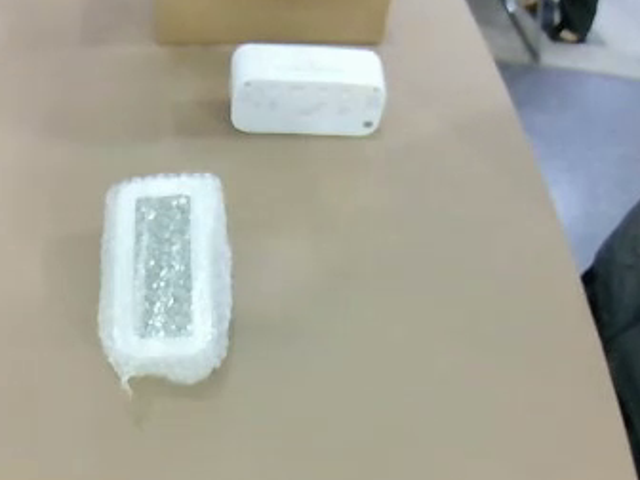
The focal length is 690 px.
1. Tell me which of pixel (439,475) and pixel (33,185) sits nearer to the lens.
Pixel (439,475)
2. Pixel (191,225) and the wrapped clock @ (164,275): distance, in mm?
42 mm
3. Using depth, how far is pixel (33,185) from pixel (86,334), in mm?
161 mm
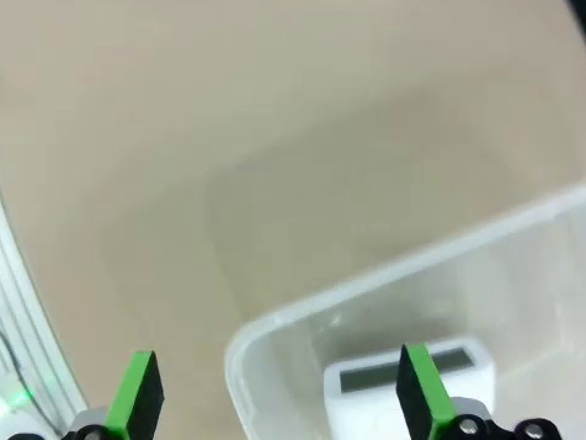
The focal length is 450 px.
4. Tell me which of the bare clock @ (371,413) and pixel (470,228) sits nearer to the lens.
The bare clock @ (371,413)
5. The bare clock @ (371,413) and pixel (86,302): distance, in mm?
281 mm
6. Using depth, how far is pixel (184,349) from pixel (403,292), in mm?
205 mm
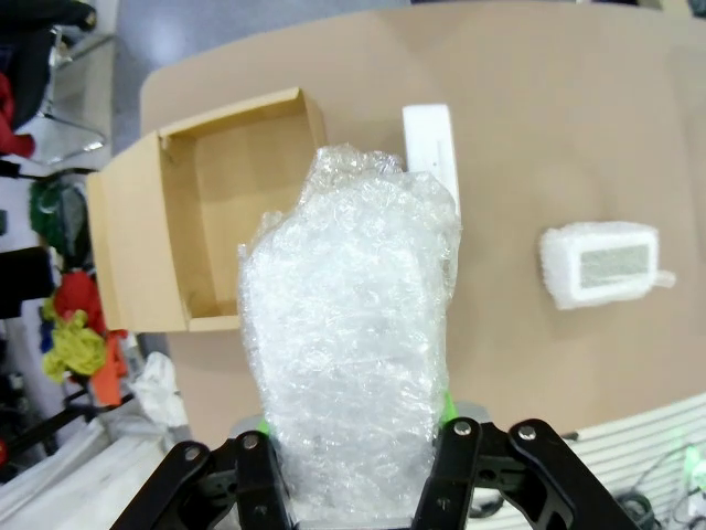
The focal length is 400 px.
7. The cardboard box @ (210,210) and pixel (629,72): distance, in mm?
607 mm
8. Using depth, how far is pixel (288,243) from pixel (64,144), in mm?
2102 mm
